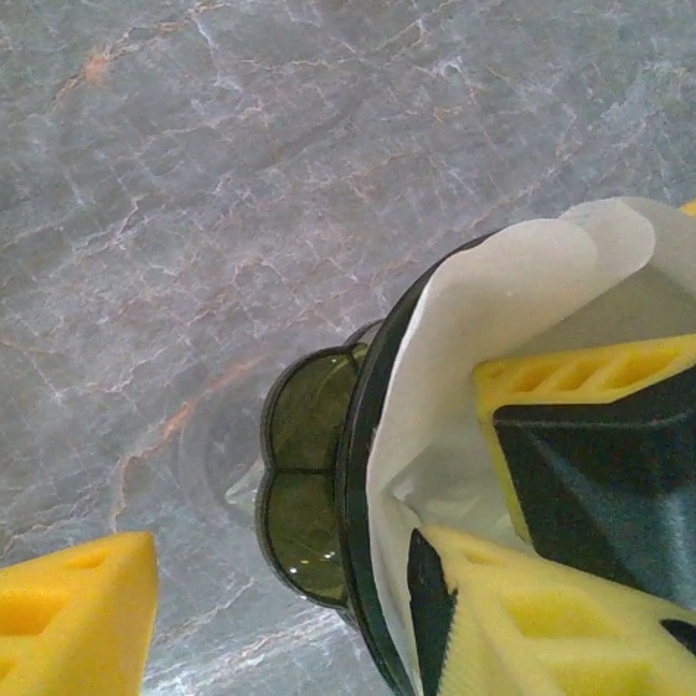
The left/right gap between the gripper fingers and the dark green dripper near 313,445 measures one centimetre to the right.
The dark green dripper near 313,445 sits sixteen centimetres from the camera.
